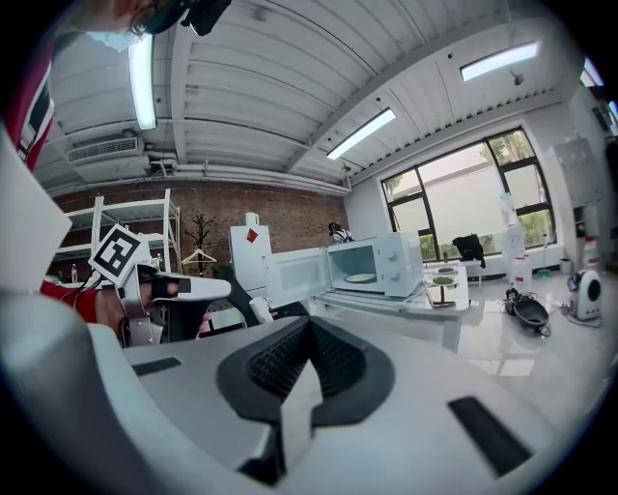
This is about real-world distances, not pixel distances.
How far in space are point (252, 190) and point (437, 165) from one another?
3.210 metres

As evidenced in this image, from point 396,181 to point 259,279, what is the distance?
2.947 meters

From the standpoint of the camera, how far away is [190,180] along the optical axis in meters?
1.681

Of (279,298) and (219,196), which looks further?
(219,196)

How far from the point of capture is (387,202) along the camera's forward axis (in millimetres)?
2703

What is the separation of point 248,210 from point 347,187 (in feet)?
7.048

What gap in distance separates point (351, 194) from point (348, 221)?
642 mm

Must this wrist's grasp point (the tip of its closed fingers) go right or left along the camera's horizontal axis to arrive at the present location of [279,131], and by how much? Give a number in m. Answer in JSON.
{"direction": "left", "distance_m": 0.396}

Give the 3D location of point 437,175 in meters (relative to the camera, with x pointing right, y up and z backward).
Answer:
(2.188, 1.097, -1.880)

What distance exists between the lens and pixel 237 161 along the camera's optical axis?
78.98 inches

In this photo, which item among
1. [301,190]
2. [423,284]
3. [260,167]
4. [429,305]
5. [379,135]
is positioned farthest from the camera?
[301,190]

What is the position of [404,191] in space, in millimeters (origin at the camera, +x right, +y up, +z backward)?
(1800, 912, -2424)

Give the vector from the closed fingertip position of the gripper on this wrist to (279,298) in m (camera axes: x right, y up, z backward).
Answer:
(-0.116, -0.182, -0.443)

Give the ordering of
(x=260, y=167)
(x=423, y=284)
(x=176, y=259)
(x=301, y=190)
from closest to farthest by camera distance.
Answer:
(x=423, y=284) → (x=176, y=259) → (x=260, y=167) → (x=301, y=190)

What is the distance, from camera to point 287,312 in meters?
1.101

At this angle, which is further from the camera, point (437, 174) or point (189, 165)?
point (437, 174)

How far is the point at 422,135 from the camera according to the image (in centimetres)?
169.9

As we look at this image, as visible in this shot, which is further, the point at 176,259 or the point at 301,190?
the point at 301,190

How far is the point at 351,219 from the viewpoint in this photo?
3290 millimetres

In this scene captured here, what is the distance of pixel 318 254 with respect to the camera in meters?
0.685

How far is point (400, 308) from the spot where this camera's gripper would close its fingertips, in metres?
0.450

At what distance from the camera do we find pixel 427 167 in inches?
78.45

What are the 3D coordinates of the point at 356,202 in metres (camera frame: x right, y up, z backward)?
(1.045, 0.830, -3.119)

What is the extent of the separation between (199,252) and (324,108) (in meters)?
2.169

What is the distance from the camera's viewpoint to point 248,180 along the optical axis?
205.9cm

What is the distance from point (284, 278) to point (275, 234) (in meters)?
1.866

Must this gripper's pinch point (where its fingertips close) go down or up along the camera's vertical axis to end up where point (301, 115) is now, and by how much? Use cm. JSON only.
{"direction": "up", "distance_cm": 153.3}
